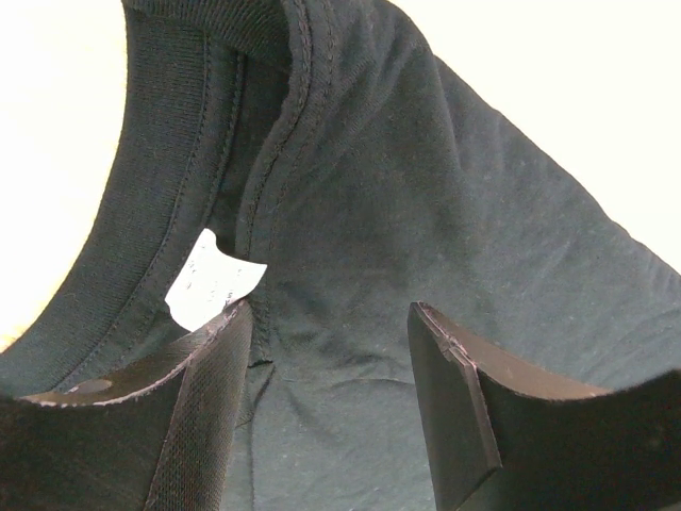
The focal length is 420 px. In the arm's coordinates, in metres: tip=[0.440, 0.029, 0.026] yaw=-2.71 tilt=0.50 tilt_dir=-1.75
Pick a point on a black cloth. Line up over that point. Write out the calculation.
Black cloth: at (303, 128)
Where the gripper would land: (323, 292)
Gap right in the image ≈ -0.007 m
Gap up in the image ≈ 0.062 m
Image right, in the arm's axes = (cos(yaw), sin(yaw)) = (cos(-2.71), sin(-2.71)) = (-0.908, -0.418)
Image up, in the arm's axes = (-sin(yaw), cos(yaw)) = (0.418, -0.908)
Move = gap right × image right + gap up × image up = -0.007 × (-0.908, -0.418) + 0.062 × (0.418, -0.908) = (0.032, -0.053) m
Goal = tip + move = (0.440, 0.029) + (0.032, -0.053) = (0.472, -0.024) m
Length of the move = √(0.032² + (-0.053)²) = 0.062 m
Lined up already (within 0.02 m)? 0.062 ≥ 0.02, so no
